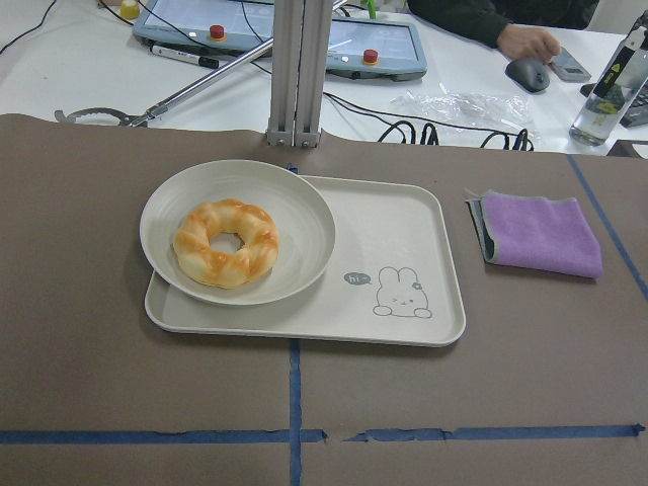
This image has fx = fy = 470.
The depth at point (26,169) is 548 mm.
A straight line from point (26,169) to point (142,235) would be 215 mm long.
Judging by eye, point (343,329) is 449 mm from the camera.
Judging by eye, point (8,372) is 389 mm from the camera.
Looking through the camera, point (70,424) is about 368 mm away.
